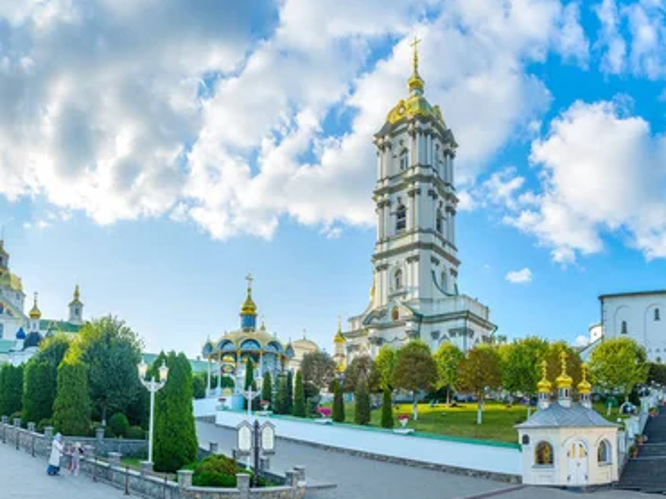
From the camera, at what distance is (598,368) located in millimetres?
47953

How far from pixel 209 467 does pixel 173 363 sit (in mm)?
5608

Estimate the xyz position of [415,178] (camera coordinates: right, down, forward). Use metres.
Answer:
(8.59, -7.35, 74.38)

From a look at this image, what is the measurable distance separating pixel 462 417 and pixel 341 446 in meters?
11.1

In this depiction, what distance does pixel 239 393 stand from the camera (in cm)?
5424

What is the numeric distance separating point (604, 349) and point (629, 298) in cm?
2446

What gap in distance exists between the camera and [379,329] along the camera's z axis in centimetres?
7179

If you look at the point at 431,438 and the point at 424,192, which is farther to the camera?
the point at 424,192

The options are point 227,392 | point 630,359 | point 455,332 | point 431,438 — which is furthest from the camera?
point 455,332

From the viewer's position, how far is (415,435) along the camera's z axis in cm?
3010

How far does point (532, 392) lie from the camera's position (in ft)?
145

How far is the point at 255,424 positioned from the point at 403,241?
54283mm

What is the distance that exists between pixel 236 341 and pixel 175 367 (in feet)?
125

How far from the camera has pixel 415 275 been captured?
236 ft

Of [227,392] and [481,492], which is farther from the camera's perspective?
[227,392]

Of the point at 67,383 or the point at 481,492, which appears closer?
the point at 481,492

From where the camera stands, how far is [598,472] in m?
25.7

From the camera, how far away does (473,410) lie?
46233 millimetres

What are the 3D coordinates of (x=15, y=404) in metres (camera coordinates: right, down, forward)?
(-18.30, 8.96, 42.31)

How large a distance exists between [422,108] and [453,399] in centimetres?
3503

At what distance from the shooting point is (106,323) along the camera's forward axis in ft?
128

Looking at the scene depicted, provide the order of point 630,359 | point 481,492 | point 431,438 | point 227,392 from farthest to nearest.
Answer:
1. point 227,392
2. point 630,359
3. point 431,438
4. point 481,492

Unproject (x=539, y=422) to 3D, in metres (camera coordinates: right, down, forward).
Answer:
(7.51, 6.29, 25.74)
